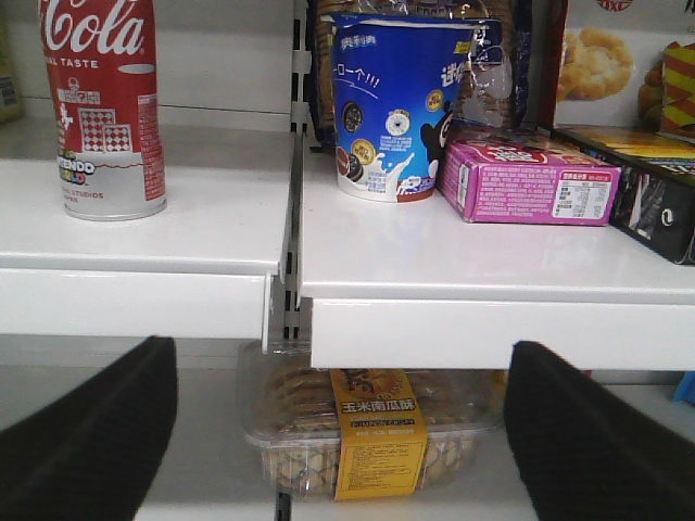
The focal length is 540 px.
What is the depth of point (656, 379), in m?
0.72
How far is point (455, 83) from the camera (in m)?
0.33
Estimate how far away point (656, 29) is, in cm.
48.5
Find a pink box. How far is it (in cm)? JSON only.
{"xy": [501, 176], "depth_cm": 30.1}
